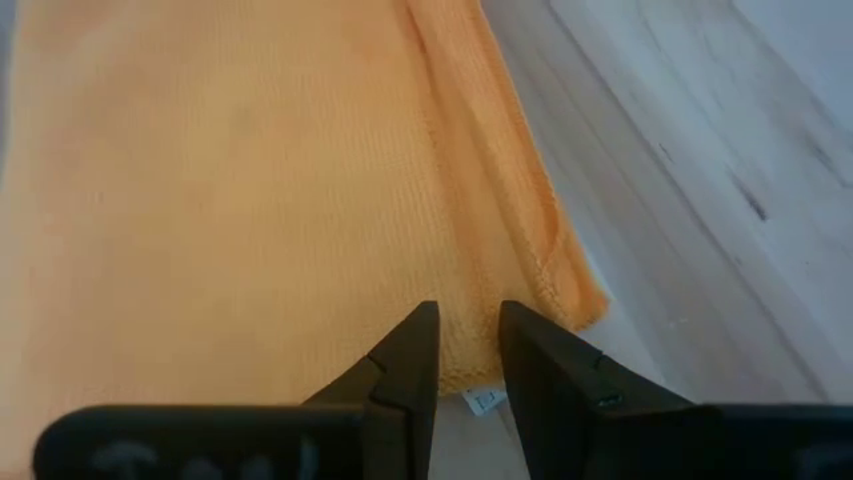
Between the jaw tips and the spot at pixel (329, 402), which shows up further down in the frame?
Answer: the spot at pixel (329, 402)
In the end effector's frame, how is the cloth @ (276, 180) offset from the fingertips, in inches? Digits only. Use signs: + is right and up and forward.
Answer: -2.2, 1.1, 1.3
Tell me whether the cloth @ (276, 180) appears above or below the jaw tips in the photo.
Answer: above
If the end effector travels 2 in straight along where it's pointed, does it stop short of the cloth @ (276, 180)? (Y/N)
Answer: N
